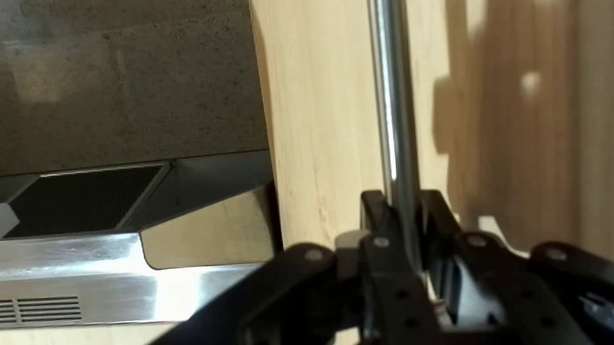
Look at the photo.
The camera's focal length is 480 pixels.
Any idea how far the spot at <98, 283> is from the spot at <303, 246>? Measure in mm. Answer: That's roughly 498 mm.
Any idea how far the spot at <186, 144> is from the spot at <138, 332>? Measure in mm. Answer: That's roughly 352 mm.
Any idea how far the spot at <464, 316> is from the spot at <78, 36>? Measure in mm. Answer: That's roughly 860 mm.
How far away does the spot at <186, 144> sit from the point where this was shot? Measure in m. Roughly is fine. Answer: That's 0.82 m.
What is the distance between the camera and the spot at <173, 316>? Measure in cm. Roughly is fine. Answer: It's about 54 cm away.
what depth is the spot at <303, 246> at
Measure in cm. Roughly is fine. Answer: Somewhere near 12 cm.
